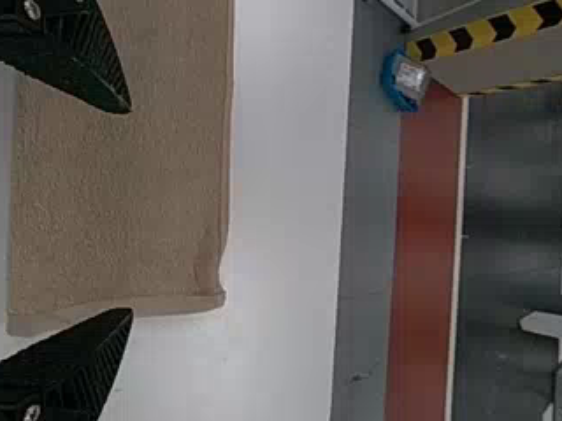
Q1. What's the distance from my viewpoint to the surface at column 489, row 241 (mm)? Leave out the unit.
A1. 3182

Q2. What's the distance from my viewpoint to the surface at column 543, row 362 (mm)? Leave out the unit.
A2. 4560

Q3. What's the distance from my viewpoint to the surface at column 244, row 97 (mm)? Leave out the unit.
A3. 370

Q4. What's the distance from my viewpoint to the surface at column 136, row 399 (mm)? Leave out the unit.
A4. 302

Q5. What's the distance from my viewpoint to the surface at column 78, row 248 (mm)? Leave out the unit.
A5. 271

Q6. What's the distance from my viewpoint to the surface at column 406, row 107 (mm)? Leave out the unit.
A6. 2073

